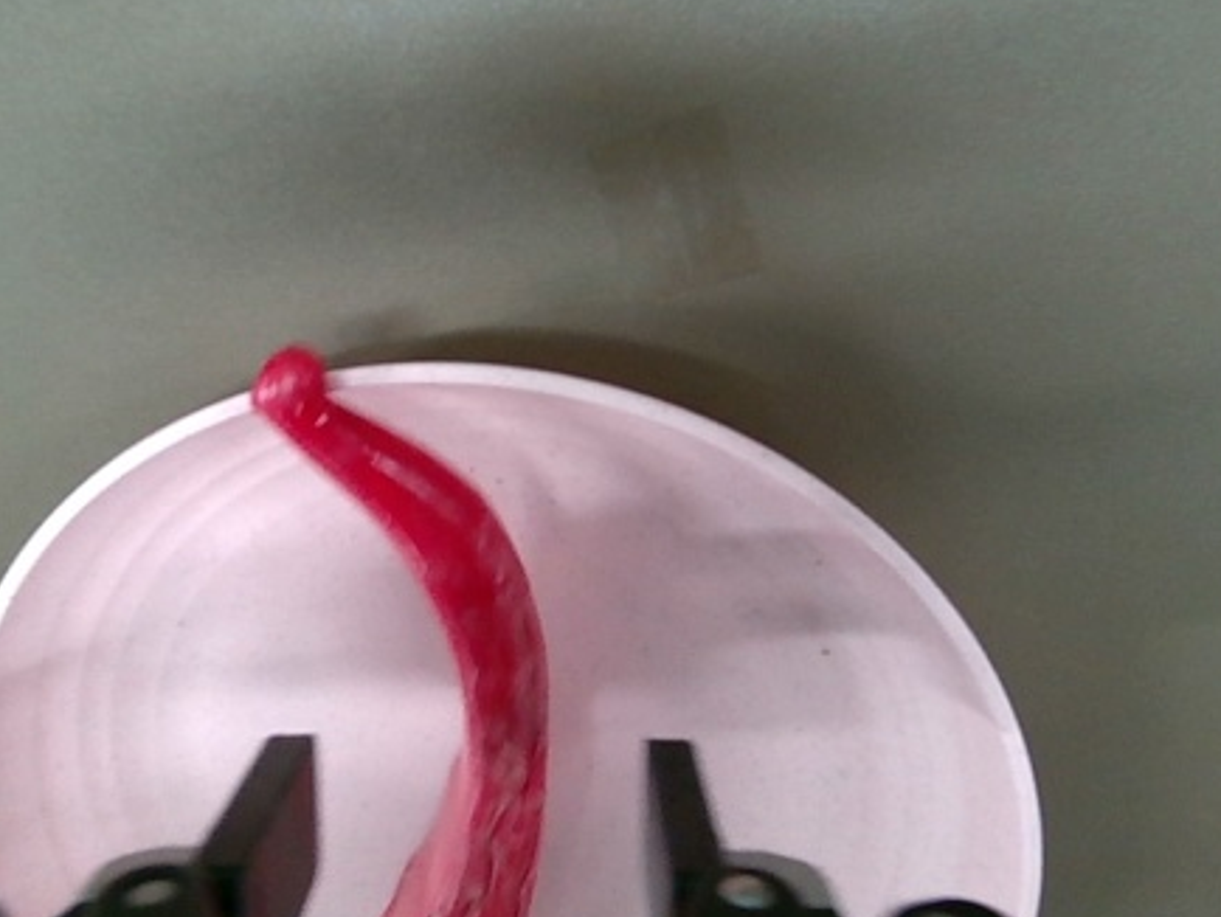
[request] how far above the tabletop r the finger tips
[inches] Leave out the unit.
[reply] 2.1
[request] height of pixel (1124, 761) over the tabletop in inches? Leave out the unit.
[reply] 0.0
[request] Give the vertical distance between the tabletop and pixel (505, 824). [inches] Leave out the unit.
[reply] 1.5
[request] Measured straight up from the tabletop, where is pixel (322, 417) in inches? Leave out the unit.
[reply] 1.2
